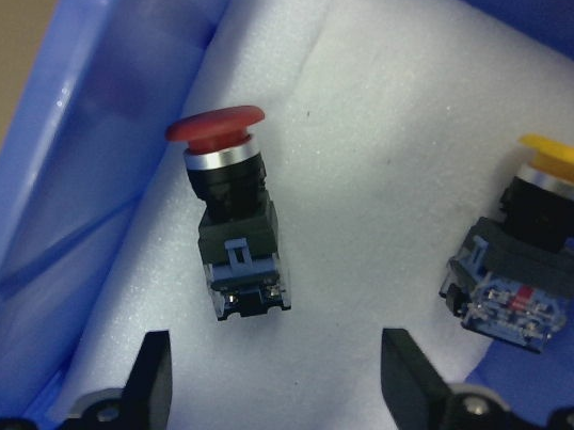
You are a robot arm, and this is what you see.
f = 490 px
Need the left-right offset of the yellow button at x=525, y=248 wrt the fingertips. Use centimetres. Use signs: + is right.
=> 9.5
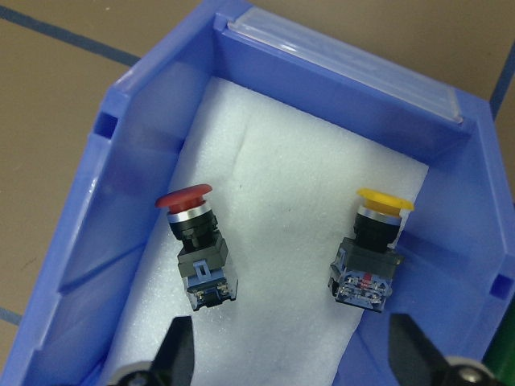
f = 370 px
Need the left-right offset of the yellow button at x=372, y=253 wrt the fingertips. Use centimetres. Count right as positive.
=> 6.2
